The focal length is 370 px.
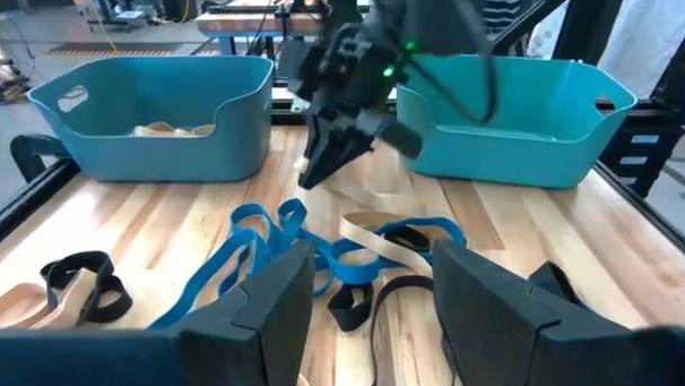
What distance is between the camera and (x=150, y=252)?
1.242 feet

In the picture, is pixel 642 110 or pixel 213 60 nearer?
pixel 213 60

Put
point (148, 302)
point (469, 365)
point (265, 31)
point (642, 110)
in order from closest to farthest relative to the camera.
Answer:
point (469, 365) → point (148, 302) → point (642, 110) → point (265, 31)

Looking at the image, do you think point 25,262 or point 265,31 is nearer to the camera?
point 25,262

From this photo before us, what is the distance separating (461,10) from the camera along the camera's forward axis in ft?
0.849

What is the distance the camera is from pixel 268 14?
154.4cm

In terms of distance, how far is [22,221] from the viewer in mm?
418

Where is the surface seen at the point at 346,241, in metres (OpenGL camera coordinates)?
(0.004, -0.048, -0.366)

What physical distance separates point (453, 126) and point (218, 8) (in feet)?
4.666

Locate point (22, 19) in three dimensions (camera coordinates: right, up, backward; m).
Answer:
(-4.452, 2.405, -5.080)

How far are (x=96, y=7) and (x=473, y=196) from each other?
240.59 inches

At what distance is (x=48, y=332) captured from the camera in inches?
1.39

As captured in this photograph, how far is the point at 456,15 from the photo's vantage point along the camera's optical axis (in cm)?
26.1

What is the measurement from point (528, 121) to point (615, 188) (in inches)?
6.75

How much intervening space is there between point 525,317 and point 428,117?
0.397 metres

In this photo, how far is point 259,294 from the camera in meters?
0.070

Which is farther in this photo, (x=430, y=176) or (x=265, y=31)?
(x=265, y=31)

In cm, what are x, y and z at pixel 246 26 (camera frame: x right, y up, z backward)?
(-39.7, 69.3, -152.2)

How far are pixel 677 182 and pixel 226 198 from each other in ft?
8.674

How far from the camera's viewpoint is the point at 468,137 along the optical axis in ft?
1.449

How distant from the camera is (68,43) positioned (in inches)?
172.08

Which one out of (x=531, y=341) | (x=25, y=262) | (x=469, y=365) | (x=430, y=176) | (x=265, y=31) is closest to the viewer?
(x=531, y=341)

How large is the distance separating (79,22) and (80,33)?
0.590m
